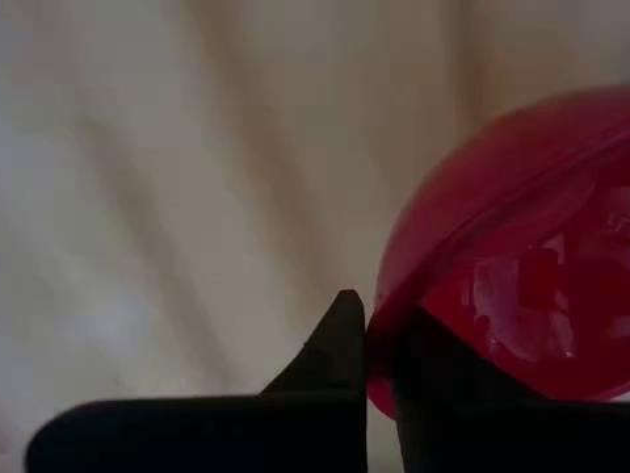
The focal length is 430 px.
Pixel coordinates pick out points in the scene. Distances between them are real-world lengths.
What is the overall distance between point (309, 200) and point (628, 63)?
4.97 inches

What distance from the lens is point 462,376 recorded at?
0.205 ft

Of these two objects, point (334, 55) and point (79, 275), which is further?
point (79, 275)

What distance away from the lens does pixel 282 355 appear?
0.229m

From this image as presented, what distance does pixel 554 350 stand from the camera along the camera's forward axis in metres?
0.132

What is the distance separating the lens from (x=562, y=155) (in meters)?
0.073

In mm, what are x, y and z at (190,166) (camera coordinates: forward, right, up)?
(183, -51, 29)

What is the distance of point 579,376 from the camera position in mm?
131

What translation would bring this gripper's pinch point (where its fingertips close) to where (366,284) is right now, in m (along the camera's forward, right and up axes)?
(0.090, 0.005, -0.002)

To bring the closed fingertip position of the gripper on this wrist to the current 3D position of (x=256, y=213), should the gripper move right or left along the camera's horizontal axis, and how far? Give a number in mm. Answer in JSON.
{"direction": "left", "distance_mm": 44}

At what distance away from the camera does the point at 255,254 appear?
0.200 meters

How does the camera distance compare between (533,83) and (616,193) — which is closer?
(616,193)

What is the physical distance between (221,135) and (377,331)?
119mm

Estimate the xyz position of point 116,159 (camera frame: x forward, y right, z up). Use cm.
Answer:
(18.7, -8.4, 3.2)

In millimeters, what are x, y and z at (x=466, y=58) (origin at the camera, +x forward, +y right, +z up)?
(145, 53, 62)

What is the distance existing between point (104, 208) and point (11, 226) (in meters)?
0.052

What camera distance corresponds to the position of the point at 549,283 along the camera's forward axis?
0.128 metres

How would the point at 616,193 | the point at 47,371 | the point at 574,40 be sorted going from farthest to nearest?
the point at 47,371 > the point at 574,40 > the point at 616,193

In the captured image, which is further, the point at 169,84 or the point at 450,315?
the point at 169,84

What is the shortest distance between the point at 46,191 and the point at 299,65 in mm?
131

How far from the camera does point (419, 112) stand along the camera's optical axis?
15.6 cm

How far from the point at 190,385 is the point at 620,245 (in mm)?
227

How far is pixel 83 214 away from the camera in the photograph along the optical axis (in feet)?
0.670

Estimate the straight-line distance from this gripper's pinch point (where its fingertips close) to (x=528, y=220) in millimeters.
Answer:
51

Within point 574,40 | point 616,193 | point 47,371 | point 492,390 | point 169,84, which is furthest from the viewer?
point 47,371

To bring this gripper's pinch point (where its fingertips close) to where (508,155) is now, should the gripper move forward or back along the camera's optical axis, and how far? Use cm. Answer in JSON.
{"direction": "back", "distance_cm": 2.2}

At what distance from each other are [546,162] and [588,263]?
0.230ft
